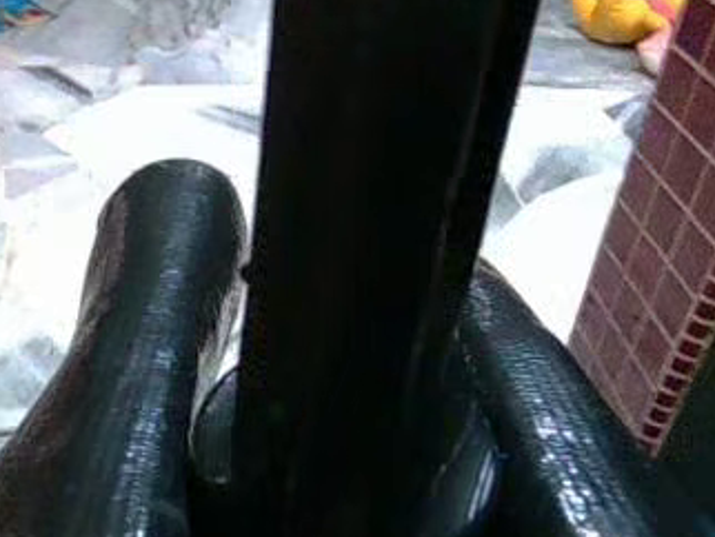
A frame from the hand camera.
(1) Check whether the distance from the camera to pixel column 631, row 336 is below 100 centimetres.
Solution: yes
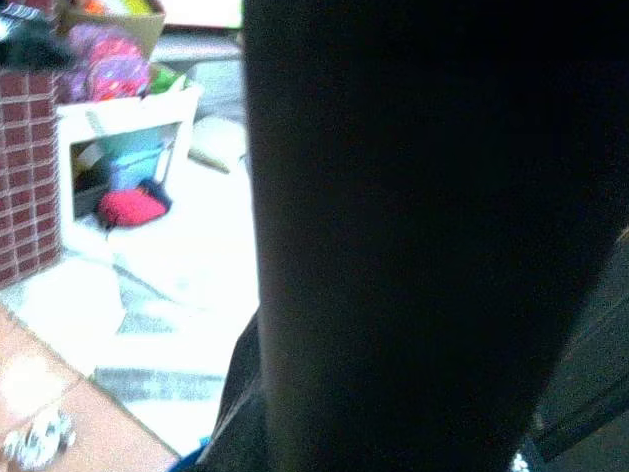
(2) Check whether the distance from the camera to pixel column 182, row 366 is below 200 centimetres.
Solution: yes
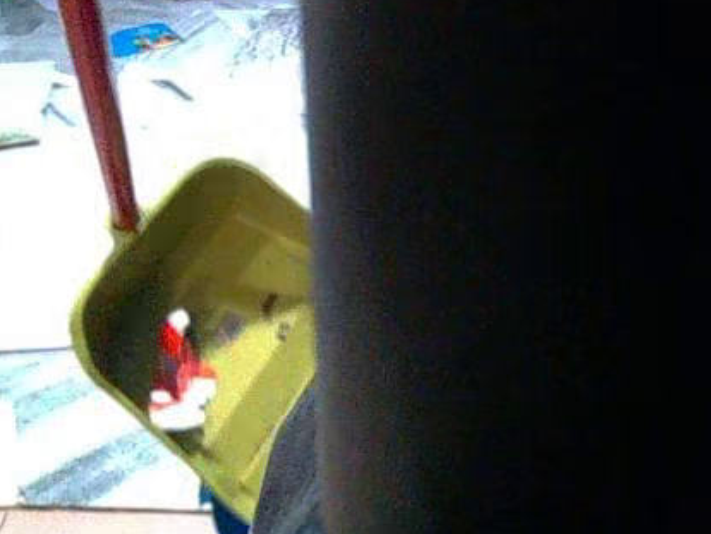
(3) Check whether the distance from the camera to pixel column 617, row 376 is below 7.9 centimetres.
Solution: yes
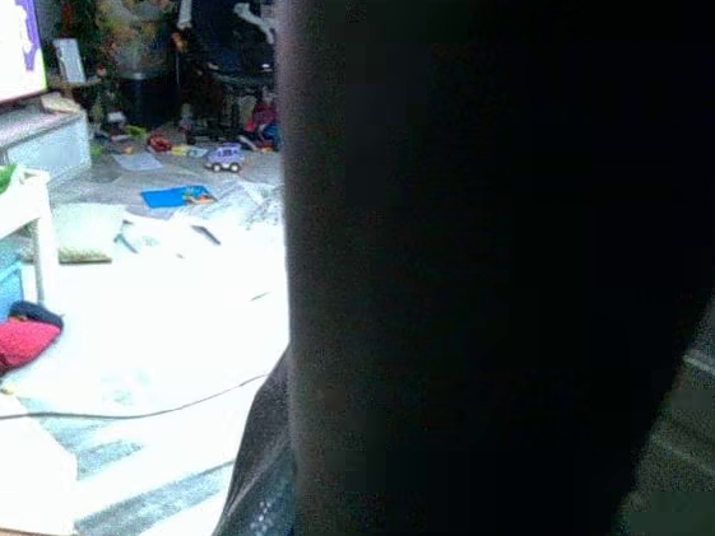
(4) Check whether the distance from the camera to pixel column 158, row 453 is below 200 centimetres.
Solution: yes
